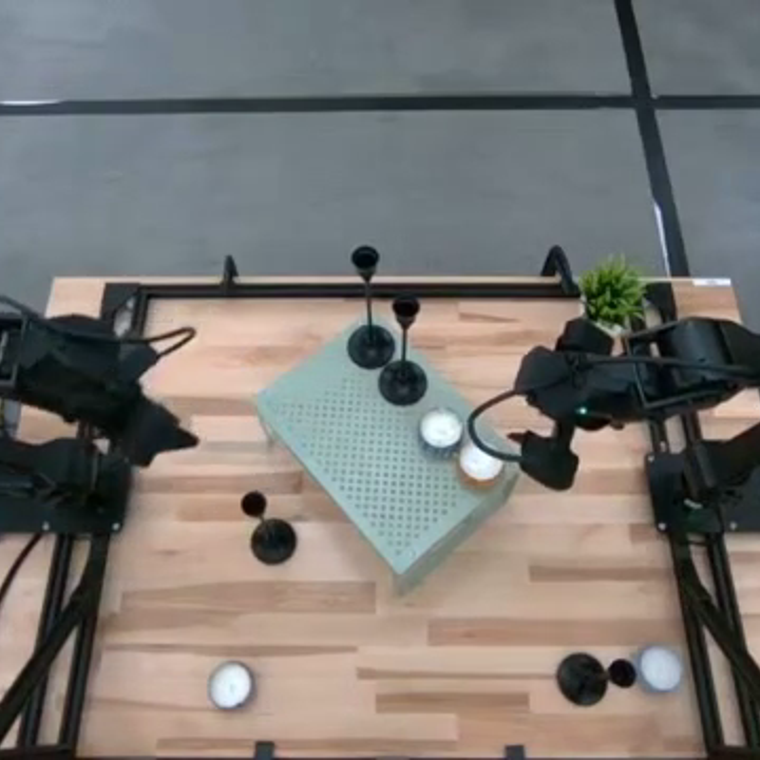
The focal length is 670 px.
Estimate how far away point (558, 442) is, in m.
0.712
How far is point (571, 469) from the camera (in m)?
0.716
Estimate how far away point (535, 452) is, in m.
0.705
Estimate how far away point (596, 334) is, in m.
0.753
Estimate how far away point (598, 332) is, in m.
0.755
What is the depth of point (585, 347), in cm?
74.4
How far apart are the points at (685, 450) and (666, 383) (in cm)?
34.7
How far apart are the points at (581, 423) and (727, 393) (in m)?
0.162
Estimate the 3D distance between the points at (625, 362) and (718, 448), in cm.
37.2
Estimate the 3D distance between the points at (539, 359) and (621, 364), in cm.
10.5
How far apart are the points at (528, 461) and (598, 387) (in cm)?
14.0
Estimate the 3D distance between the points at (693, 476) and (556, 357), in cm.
41.4
